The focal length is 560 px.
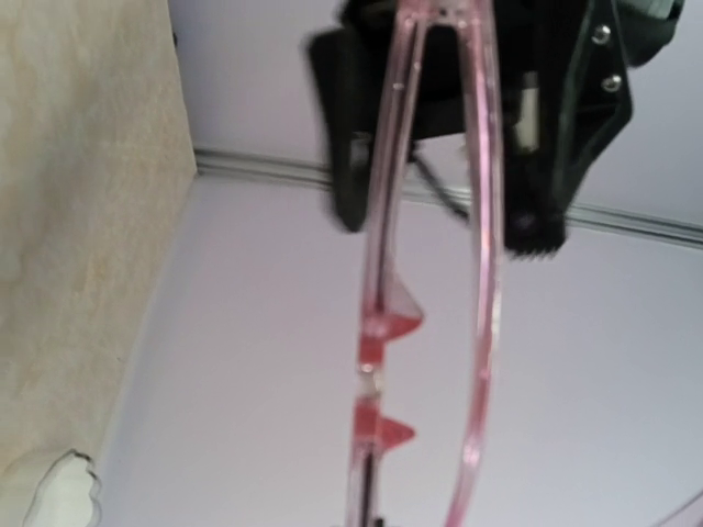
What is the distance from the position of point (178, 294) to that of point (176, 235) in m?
0.104

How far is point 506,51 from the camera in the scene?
8.31 inches

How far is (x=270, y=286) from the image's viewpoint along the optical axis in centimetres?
81.0

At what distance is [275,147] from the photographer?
0.900 metres

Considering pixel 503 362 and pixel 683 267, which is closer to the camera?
pixel 503 362

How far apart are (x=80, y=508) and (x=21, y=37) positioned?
1.406 ft

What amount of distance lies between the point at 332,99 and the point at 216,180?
0.743 m

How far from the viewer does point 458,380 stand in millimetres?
749

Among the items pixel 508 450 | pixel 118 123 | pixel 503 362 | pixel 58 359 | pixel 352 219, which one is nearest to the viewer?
pixel 352 219

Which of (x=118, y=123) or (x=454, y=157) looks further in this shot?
(x=454, y=157)

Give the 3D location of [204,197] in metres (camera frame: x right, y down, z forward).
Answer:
(-0.229, -0.109, 0.892)

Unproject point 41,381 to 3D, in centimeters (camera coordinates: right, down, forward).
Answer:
(-27.6, 10.7, 46.4)

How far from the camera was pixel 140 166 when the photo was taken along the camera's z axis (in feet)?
2.089

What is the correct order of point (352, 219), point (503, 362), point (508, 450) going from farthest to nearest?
point (503, 362) → point (508, 450) → point (352, 219)

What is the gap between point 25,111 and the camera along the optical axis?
38.8 centimetres

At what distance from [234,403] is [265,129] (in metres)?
0.425

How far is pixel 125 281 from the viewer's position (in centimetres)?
64.4

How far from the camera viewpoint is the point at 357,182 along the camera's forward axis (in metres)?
0.199

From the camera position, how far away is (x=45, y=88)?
0.410 meters

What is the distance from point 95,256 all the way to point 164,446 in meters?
0.265

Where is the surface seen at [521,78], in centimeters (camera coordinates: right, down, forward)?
(7.2, -7.6, 21.9)

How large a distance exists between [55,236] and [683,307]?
91.2 centimetres

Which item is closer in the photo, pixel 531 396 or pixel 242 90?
pixel 531 396
